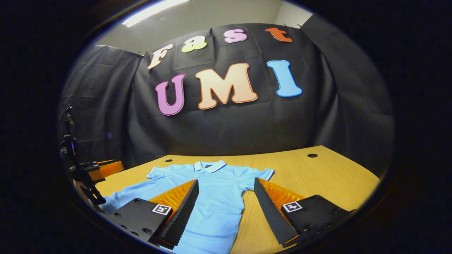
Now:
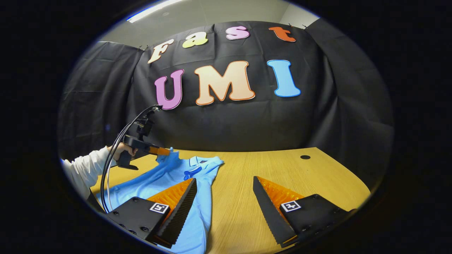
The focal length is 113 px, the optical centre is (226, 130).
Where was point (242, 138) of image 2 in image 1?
[246, 141]
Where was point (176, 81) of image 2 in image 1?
[177, 86]
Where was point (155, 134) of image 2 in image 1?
[157, 140]
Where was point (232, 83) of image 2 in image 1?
[233, 85]
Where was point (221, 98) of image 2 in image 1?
[224, 101]
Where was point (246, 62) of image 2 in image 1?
[246, 65]
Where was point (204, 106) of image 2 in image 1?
[207, 110]
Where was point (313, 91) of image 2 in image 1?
[313, 90]
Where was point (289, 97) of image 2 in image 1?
[291, 97]
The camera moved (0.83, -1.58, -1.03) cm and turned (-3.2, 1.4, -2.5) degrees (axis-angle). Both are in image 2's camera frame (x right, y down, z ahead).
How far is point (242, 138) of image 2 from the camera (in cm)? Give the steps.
Same point in image 1: (246, 141)
Lens distortion: small
With the camera's turn undone = (246, 141) rotated by (3.2, -1.4, 2.5) degrees = (243, 135)
Shift in y = 135 - 138 = -3 px, too small to triangulate
Depth by eye ≈ 67.6 cm
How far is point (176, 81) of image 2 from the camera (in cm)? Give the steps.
Same point in image 1: (177, 86)
Lens distortion: too large to triangulate
Depth by eye ≈ 65.4 cm
